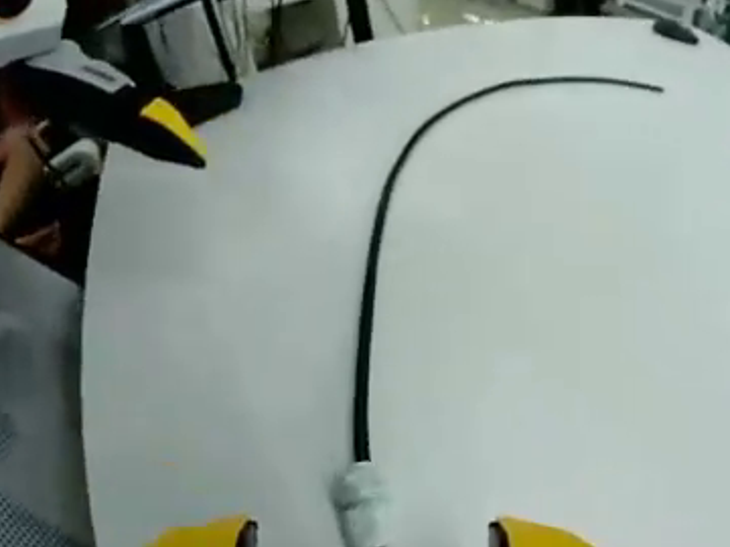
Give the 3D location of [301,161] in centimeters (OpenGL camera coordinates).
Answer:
(-4.9, 8.8, -32.3)

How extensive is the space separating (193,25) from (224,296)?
152.1 cm

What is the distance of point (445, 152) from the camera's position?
0.307 metres

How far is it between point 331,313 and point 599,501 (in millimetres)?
154

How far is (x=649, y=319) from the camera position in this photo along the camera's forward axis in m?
0.189

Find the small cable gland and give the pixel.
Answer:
[361, 509]

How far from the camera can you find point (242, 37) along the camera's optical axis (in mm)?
1521

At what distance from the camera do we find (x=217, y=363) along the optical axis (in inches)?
8.01

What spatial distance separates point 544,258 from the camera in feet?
0.737

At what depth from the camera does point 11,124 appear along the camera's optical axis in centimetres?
17.9

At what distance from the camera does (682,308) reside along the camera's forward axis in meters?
0.189

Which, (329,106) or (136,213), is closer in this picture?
(136,213)

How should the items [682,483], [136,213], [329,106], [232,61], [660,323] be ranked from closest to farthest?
[682,483]
[660,323]
[136,213]
[329,106]
[232,61]

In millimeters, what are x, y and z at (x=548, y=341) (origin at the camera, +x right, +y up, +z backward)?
(87, -31, -189)

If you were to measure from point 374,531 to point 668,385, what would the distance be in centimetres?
15.0

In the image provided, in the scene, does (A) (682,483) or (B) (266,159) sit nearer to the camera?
(A) (682,483)

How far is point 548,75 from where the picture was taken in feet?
1.327

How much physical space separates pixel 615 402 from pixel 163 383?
0.721ft
